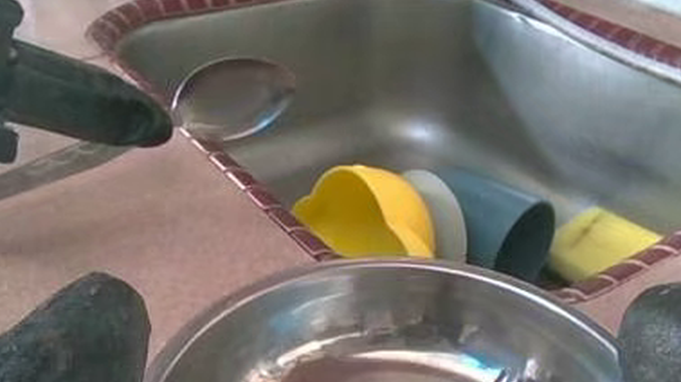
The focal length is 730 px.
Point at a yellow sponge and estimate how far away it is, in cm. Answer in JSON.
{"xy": [597, 240], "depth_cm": 52.1}
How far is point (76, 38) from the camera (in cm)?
46.9
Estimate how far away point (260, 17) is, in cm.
57.9
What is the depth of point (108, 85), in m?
0.293
